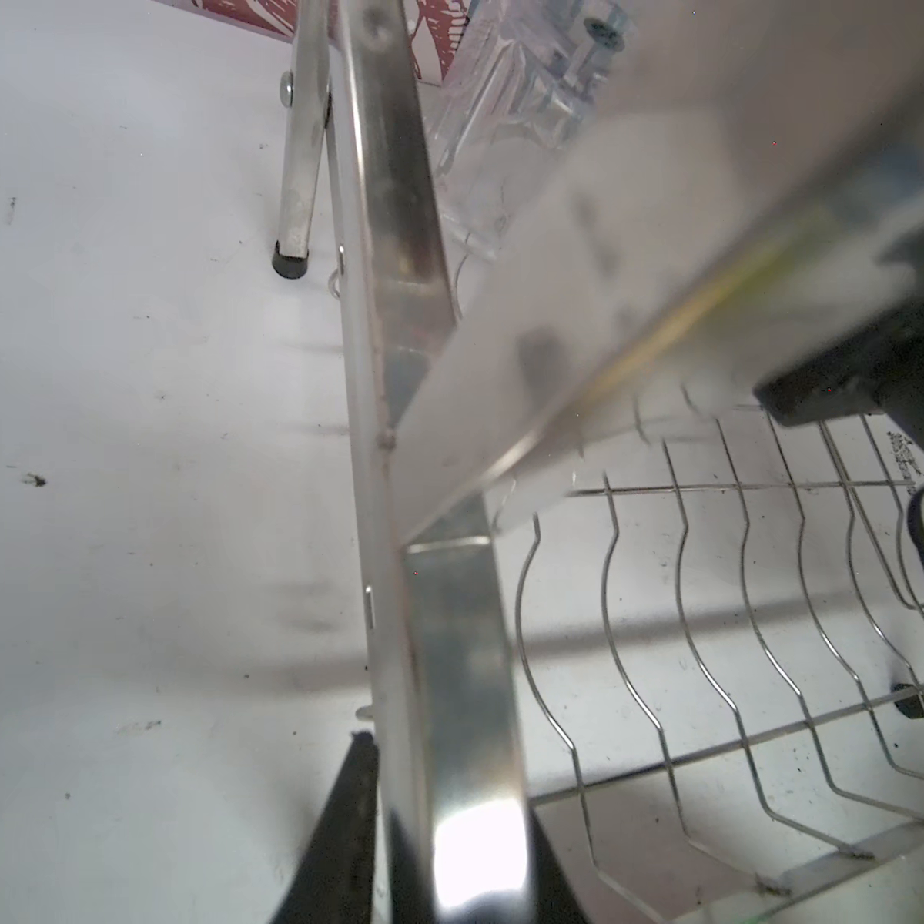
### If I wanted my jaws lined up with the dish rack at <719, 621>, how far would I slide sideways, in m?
0.144 m to the right

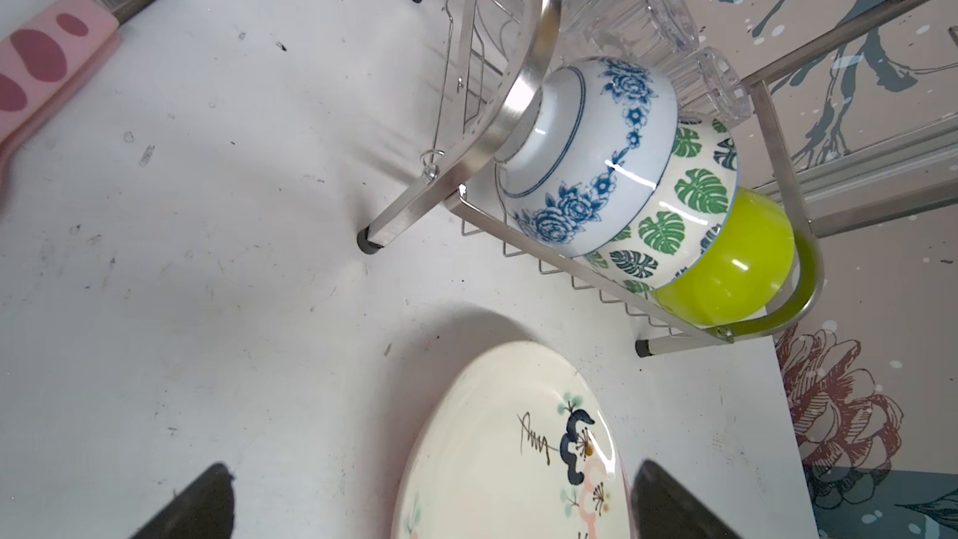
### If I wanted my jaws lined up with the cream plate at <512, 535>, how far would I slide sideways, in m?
0.053 m to the right

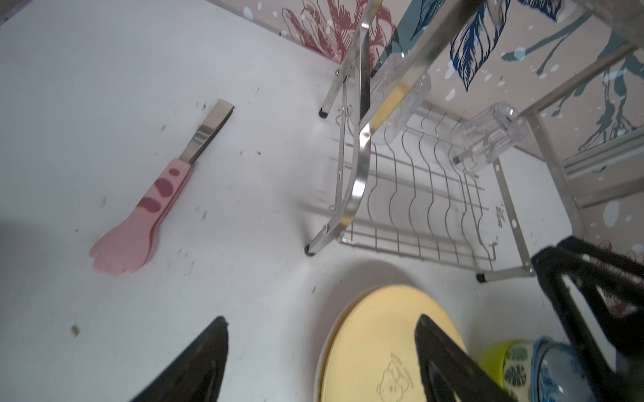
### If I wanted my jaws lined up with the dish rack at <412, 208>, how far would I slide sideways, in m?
0.163 m to the right

